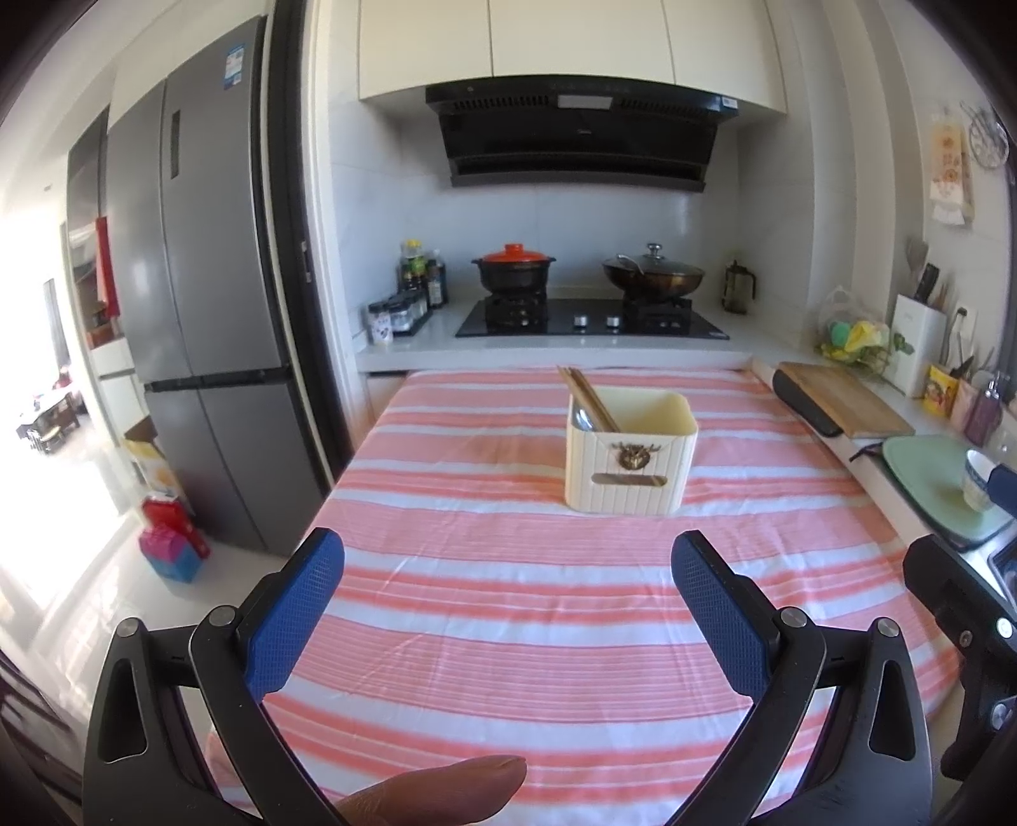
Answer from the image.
Input: Would a person facing the camera need to reach to their left to get the fridge @ (206, 325)?
Output: no
Input: If this photo were printed on thin paper and viewed from the back against a light, which side would the fridge @ (206, 325) be on, left or right?
Output: right
